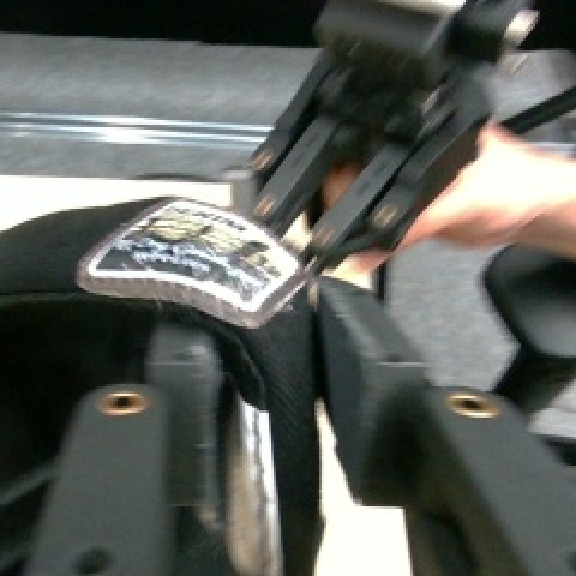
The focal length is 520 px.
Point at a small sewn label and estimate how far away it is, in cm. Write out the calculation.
Position in the image: (190, 258)
Edge pixels: (107, 238), (304, 283)
Size in pixels = √((304 − 107)² + (283 − 238)²) = 202 px
Real size ≈ 3.6 cm
Depth = focal length × real size ÷ size in pixels = 520 × 3.6 ÷ 202 = 9.3 cm
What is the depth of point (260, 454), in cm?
8.9
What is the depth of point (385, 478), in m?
0.080
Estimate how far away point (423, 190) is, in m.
0.197
